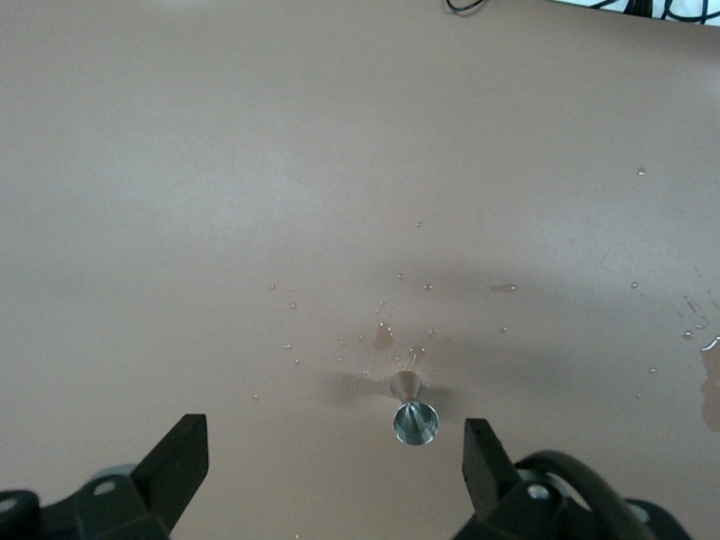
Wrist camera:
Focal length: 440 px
- the jigger @ (414, 414) ahead of fingertips along the tool axis: 30 cm.
- the jigger @ (414, 414) horizontal offset from tool tip: Right by 7 cm.
